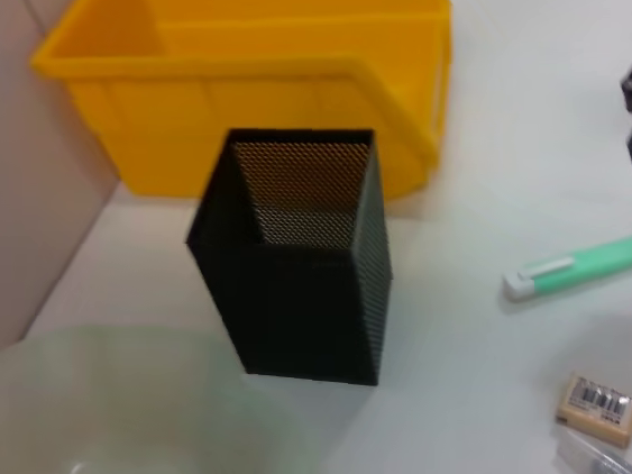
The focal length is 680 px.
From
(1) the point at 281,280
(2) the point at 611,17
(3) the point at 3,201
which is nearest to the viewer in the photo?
(1) the point at 281,280

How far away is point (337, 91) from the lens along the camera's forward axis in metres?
0.352

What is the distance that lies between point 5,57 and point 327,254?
224 mm

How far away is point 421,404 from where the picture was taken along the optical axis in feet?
1.109

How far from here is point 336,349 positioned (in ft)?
1.074

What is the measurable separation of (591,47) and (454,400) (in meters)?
0.298

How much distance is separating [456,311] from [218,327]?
13.2cm

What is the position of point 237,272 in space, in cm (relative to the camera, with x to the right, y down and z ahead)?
(-3.4, 1.5, 29.1)

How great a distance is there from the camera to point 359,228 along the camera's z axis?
0.277 m

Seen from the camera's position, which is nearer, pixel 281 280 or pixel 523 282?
pixel 281 280

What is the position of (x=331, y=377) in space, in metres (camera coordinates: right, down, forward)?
(0.008, 0.072, 0.350)

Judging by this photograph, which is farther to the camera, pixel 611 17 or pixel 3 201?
pixel 611 17

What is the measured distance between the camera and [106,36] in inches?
16.80

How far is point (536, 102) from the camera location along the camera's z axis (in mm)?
468

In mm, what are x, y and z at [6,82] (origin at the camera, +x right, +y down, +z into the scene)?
(-168, -84, 371)

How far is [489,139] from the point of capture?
0.452 metres

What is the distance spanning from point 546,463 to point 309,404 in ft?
0.371

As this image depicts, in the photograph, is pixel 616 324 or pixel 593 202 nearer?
pixel 616 324

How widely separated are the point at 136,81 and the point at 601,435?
0.953 ft

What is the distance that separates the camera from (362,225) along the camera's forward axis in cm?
28.2

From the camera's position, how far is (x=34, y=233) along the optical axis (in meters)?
0.403

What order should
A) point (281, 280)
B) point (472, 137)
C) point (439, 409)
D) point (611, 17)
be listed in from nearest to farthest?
point (281, 280)
point (439, 409)
point (472, 137)
point (611, 17)

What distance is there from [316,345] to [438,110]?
16.8 centimetres
